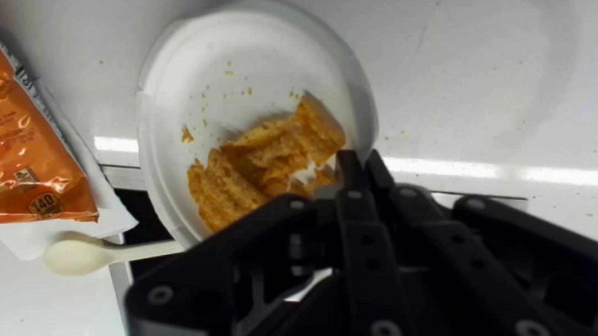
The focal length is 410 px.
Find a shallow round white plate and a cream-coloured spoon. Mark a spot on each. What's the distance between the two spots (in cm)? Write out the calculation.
Shallow round white plate: pixel (263, 55), depth: about 17.9 cm
Cream-coloured spoon: pixel (100, 256), depth: about 31.7 cm
Offset in the image plane: about 18.5 cm
Depth offset = 31.7 - 17.9 = 13.8 cm
Distance = sqrt(offset in the image plane^2 + depth offset^2) = sqrt(18.5^2 + 13.8^2) = 23.1 cm
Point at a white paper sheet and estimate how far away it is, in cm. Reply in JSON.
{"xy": [112, 219], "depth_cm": 30.3}
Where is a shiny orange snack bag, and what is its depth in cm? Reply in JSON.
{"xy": [0, 141], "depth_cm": 24.4}
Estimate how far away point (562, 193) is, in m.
0.24
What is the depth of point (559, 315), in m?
0.07
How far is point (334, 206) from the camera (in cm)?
12.6
